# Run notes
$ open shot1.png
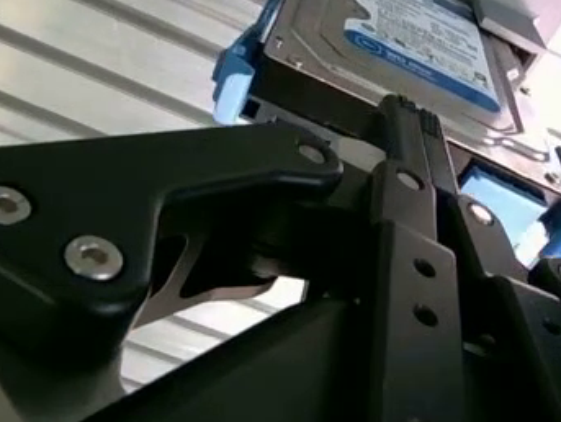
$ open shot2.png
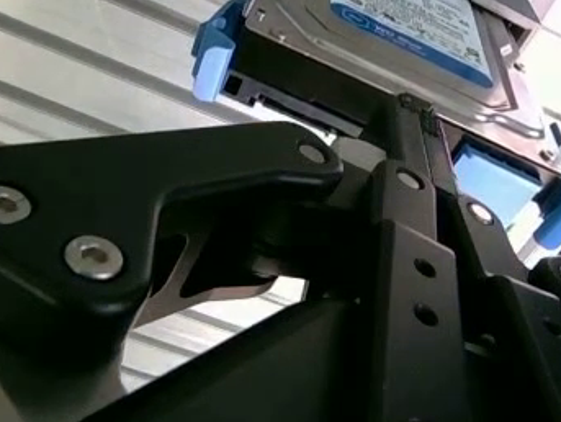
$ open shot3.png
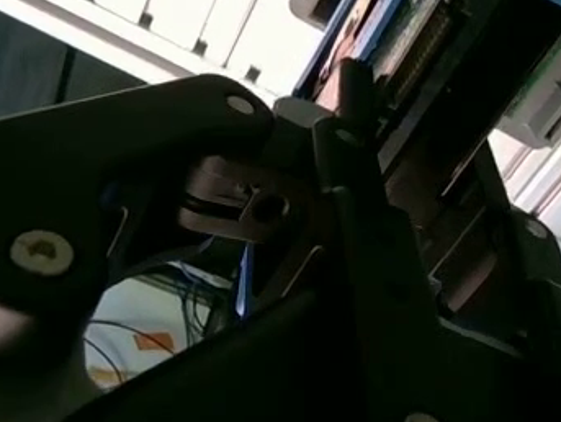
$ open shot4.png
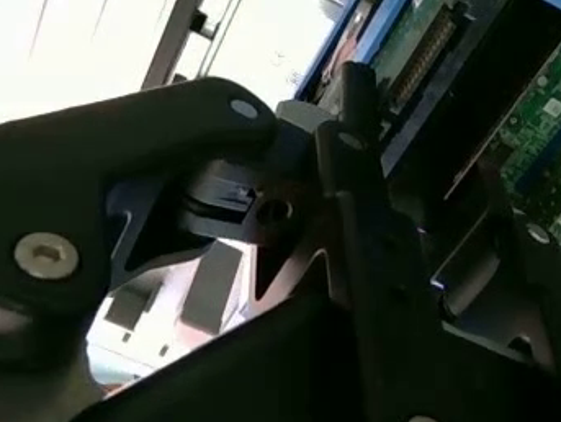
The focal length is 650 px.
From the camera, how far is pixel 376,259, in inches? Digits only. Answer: 3.4
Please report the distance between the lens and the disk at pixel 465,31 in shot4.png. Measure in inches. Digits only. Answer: 4.8
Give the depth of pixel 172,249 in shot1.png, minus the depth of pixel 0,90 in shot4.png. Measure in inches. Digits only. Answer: -17.1
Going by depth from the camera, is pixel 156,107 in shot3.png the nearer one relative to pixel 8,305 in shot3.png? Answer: No.
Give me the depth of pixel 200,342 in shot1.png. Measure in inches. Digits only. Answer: 18.5
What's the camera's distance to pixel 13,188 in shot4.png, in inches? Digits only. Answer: 3.1
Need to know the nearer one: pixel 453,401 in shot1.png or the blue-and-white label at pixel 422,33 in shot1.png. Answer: pixel 453,401 in shot1.png
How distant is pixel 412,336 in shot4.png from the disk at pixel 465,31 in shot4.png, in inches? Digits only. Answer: 2.7
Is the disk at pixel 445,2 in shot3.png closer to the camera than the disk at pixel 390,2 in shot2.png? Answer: Yes.
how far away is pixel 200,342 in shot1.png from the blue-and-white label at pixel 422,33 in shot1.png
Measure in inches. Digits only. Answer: 11.9
